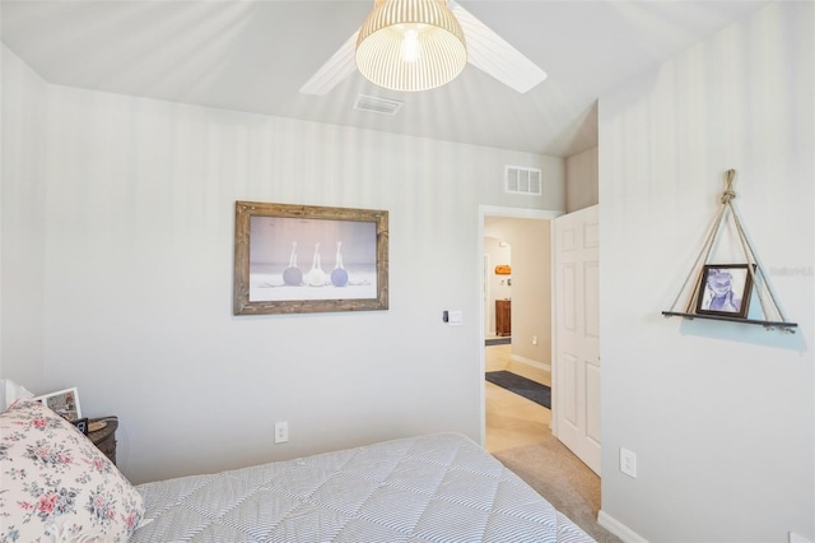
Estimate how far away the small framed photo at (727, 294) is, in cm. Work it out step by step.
Edges: (698, 290), (751, 290)
True size ≈ 22.5 cm
Size in the image = 751 - 698 = 53 px
Focal length ≈ 380 px
Depth = focal length · true size / size in the image = 380 · 22.5 / 53 = 161.3 cm
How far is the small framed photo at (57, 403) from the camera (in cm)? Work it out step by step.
Edges: (34, 399), (77, 388)
True size ≈ 23.0 cm
Size in the image = √((77 - 34)² + (399 - 388)²) = 44 px
Depth = focal length · true size / size in the image = 380 · 23.0 / 44 = 198.6 cm
